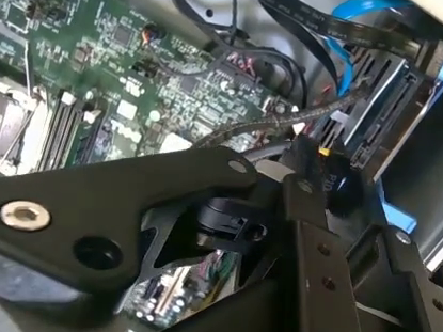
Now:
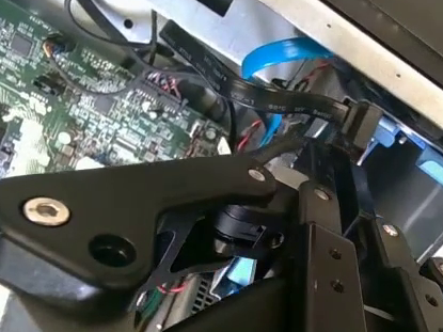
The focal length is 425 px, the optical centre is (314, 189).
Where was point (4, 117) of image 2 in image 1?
[106, 100]
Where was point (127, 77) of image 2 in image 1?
[209, 59]
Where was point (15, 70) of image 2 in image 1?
[116, 58]
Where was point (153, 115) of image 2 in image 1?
[231, 93]
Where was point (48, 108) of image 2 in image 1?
[141, 90]
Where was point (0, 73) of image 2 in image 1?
[104, 61]
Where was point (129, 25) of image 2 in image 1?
[210, 14]
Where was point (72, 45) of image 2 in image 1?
[163, 33]
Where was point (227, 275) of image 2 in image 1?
hidden
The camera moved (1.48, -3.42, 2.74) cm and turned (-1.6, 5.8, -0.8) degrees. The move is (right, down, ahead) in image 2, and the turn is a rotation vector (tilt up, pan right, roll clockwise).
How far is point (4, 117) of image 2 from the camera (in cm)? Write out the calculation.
Match in image 1: (106, 100)
Lens distortion: too large to triangulate
Depth by eye ≈ 29.2 cm
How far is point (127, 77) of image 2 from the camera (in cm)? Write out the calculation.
Match in image 1: (209, 59)
Lens distortion: small
With the camera's turn undone = (209, 59) rotated by (1.6, -5.8, 0.8) degrees = (163, 40)
Disparity in y = 40 − 77 = -37 px
Pixels from centre = 40 − 189 = -149 px
Depth = (focal length × move down − pixels from centre × move ahead) / disparity = (425 × (-3.42) − (-149) × 2.74) / (-37) = (-1453.5 − (-408.26)) / (-37) = -1045.24 / (-37) = 28.2 cm
